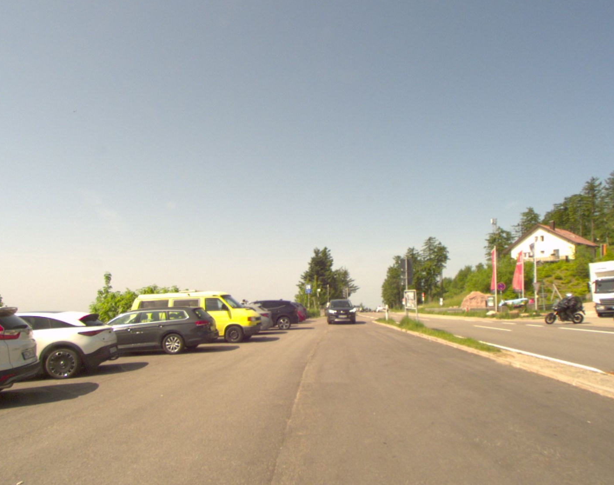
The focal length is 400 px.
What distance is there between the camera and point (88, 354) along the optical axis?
27.0 feet

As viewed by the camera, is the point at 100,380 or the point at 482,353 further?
the point at 482,353

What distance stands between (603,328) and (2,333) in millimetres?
24424

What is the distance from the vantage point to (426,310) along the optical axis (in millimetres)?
53020

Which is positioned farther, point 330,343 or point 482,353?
point 330,343

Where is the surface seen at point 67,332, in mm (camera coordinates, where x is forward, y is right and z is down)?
(8309, -5300, 1971)

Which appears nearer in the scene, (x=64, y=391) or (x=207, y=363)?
(x=64, y=391)

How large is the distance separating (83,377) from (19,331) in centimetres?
286

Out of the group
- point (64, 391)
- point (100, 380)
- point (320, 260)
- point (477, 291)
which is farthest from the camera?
point (320, 260)

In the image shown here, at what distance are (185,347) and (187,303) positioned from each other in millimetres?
4745

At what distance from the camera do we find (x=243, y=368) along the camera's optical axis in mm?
9266

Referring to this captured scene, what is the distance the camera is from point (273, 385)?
7.36 meters

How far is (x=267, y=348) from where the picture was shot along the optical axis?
13.1 m

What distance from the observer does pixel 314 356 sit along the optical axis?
11.1 m

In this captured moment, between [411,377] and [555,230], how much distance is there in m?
75.1

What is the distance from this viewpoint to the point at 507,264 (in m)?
56.8

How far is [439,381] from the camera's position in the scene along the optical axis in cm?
747

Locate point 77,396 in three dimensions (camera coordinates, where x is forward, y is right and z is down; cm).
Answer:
(680, -424, 282)

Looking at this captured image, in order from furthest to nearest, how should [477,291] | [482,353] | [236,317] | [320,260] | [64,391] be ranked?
[320,260] > [477,291] > [236,317] > [482,353] > [64,391]

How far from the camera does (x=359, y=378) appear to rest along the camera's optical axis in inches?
311

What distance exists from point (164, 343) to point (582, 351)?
12157 mm

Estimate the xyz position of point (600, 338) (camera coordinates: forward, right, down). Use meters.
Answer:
(14.72, 10.83, 3.61)

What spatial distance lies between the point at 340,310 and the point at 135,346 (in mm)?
15425
